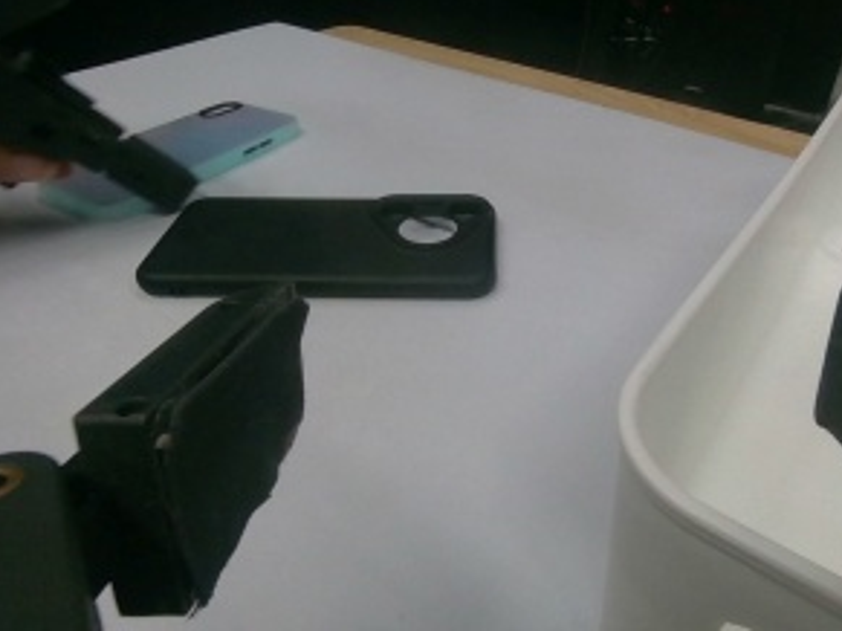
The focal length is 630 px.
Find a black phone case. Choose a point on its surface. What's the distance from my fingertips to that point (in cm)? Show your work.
Where the fingertips would meet: pixel (546, 319), depth ~ 11.2 cm
Black phone case: pixel (325, 247), depth ~ 29.9 cm
Forward = object depth - fingertip depth = 29.9 - 11.2 = 18.7 cm
Right of the fingertips ~ -9.0 cm
Down from the fingertips ~ -2.3 cm
Straight-line distance = sqrt(forward**2 + right**2 + down**2) = sqrt(18.7**2 + (-9.0)**2 + (-2.3)**2) = 20.9 cm
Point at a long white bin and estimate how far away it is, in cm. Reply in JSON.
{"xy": [759, 545], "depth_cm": 8.7}
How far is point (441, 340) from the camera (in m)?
0.262
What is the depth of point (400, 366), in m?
0.249
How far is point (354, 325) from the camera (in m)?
0.269
